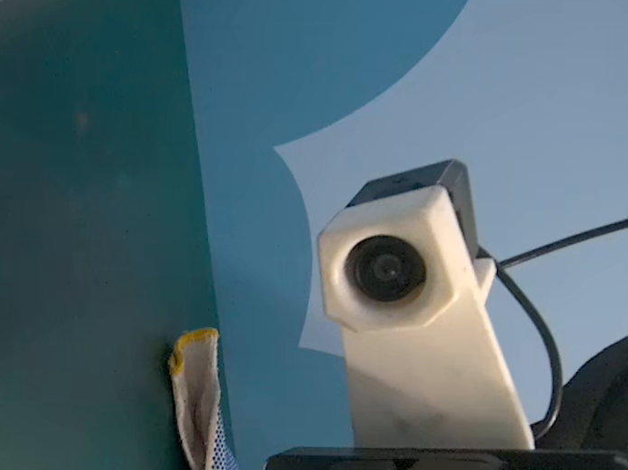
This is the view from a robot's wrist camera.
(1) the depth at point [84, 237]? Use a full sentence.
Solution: The z-distance from the camera to point [84, 237] is 39.4 cm.
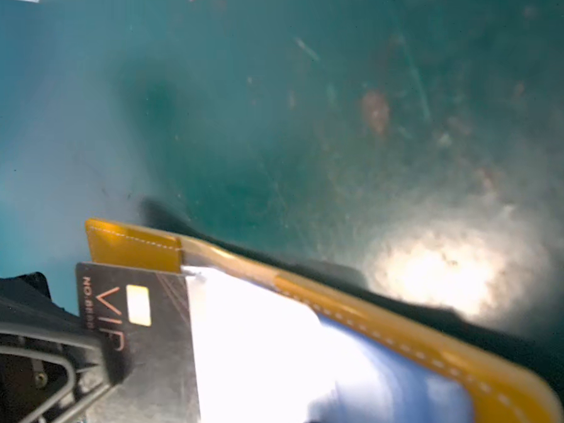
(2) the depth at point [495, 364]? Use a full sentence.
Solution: The z-distance from the camera to point [495, 364] is 6.2 cm.
